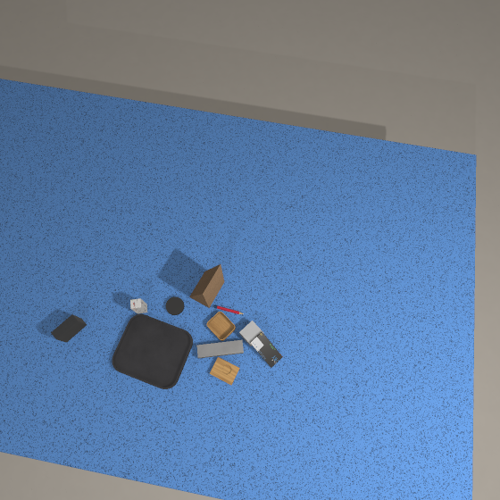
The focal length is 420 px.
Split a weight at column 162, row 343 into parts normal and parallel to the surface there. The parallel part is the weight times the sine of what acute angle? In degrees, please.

around 0°

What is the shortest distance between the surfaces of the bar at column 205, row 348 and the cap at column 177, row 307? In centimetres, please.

around 10.8cm

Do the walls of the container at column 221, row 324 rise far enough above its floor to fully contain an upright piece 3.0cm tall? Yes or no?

no

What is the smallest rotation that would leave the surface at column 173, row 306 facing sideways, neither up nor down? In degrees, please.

around 90°

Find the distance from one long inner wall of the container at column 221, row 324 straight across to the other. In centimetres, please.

around 5.5cm

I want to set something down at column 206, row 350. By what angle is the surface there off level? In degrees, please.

around 0°

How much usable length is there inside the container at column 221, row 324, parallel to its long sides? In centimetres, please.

around 6.5cm

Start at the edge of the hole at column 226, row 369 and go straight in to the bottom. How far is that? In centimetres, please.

around 0.4cm

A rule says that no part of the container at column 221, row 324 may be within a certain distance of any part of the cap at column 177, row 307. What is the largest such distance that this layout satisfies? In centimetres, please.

around 8.3cm

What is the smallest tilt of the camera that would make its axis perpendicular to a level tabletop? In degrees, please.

around 19°

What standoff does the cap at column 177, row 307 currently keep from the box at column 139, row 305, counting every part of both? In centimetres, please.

around 5.5cm

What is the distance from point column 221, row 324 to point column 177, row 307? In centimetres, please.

around 13.9cm

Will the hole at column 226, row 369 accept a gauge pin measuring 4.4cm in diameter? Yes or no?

no

